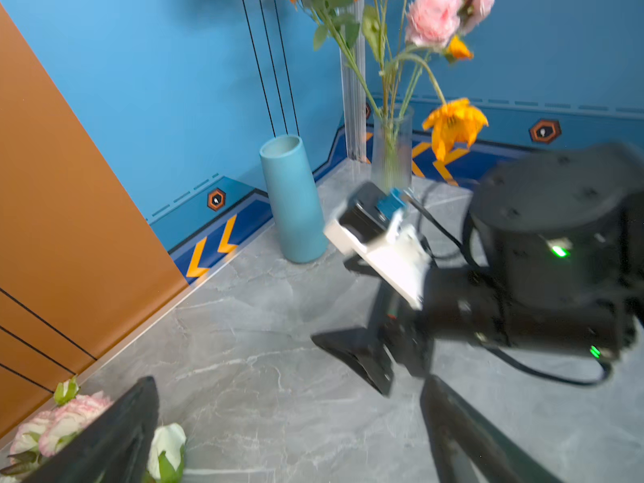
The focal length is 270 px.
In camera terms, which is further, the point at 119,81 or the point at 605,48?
the point at 605,48

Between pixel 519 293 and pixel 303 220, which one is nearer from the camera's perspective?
pixel 519 293

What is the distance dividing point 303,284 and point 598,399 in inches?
15.30

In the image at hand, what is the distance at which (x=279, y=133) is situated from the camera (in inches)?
24.22

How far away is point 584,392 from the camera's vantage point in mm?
354

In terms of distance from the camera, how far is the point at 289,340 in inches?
16.92

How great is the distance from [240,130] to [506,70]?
20.06 inches

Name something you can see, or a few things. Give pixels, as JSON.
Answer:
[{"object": "clear glass vase", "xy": [391, 146]}]

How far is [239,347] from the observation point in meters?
0.43

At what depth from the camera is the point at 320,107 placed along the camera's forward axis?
68.8 centimetres

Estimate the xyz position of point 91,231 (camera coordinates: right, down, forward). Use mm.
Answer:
(-366, -15, 386)

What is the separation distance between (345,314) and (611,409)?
30.7cm

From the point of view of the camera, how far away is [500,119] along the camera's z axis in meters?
0.58

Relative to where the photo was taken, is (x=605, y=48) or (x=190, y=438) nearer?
(x=190, y=438)

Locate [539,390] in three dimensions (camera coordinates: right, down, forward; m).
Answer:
(0.255, 0.165, 0.358)

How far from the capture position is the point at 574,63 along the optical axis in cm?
48.1

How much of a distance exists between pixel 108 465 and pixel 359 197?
17.6 centimetres

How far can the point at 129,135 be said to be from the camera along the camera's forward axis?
0.38 meters
